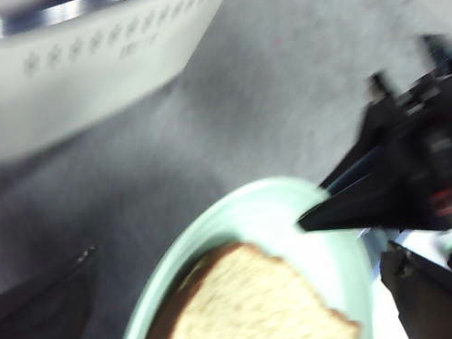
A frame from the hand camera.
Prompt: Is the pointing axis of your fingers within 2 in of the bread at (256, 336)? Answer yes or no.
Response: No

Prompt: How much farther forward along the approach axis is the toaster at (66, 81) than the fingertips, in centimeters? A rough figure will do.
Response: Approximately 16 cm

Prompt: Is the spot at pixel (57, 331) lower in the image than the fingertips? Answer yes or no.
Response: Yes

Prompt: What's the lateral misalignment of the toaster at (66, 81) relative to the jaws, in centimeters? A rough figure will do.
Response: 12 cm left

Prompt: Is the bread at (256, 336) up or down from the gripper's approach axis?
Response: Down

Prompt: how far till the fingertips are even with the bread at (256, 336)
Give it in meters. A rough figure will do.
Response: Approximately 0.04 m

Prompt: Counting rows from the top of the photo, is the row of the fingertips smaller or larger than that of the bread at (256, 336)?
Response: Smaller

